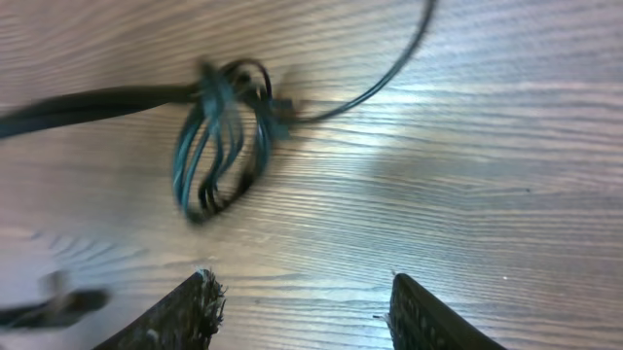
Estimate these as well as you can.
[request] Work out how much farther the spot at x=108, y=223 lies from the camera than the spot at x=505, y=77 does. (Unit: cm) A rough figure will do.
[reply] 14 cm
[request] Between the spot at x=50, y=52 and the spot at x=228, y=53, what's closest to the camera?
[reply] the spot at x=228, y=53
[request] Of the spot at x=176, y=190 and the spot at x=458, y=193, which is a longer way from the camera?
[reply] the spot at x=176, y=190
